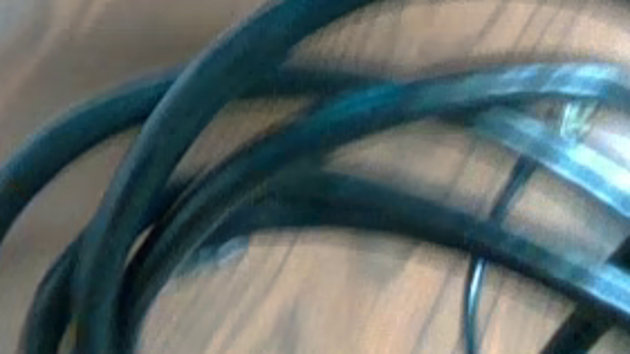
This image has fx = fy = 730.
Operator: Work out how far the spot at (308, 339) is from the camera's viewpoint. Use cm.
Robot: 35.3 centimeters.
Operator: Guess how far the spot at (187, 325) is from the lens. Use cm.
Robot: 34.8 centimeters.
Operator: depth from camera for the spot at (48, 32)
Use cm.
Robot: 44.9 centimeters.
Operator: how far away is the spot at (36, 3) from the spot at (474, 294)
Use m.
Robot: 0.308 meters.
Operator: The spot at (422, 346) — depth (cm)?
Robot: 35.9 centimeters.
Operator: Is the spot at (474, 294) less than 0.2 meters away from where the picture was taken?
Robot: Nope.
